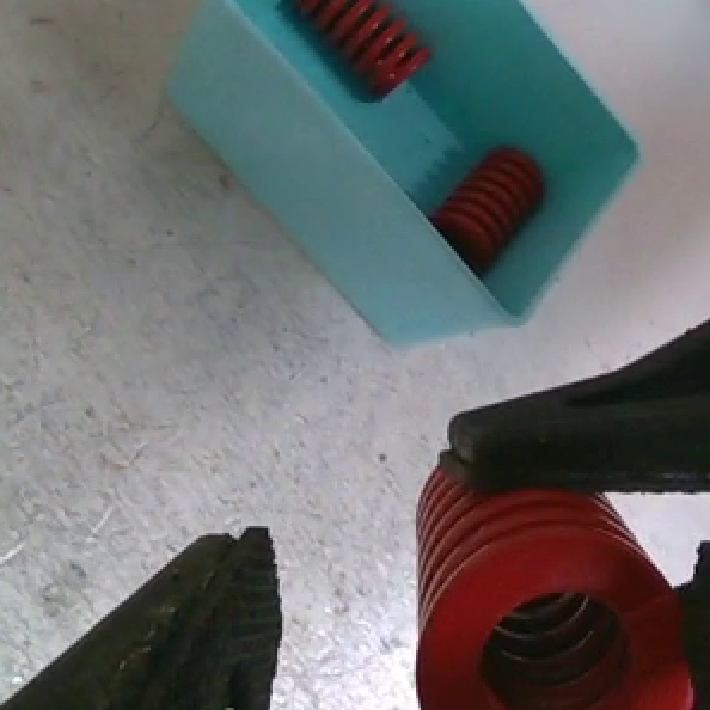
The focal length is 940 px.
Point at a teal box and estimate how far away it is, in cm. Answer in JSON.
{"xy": [347, 170], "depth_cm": 28.6}
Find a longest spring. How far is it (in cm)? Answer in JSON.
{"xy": [338, 3], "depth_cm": 34.9}
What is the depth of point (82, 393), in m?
0.28
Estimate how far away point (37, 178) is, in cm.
29.1
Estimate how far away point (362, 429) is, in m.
0.33
